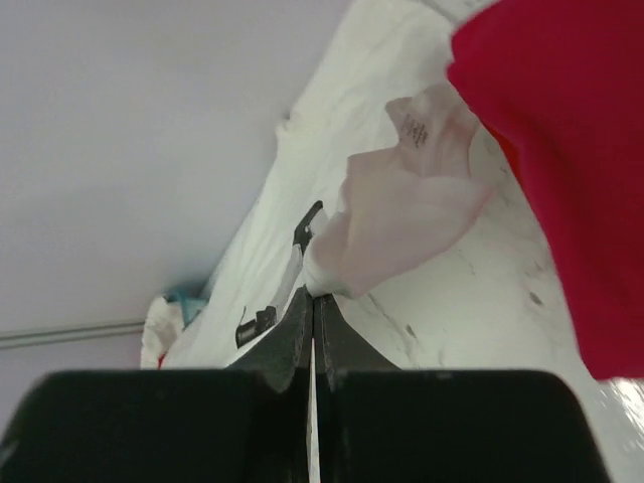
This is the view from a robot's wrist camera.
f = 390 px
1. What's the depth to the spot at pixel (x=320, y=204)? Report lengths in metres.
0.503 m.
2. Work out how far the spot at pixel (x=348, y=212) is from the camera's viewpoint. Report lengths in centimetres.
16.8 cm.
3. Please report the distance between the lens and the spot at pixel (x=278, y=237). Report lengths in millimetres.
604 mm.
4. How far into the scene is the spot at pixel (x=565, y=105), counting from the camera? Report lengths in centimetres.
18.1 cm.
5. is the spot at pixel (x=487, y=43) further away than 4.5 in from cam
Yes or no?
Yes.
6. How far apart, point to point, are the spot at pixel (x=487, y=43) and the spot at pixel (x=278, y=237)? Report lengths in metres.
0.430 m.
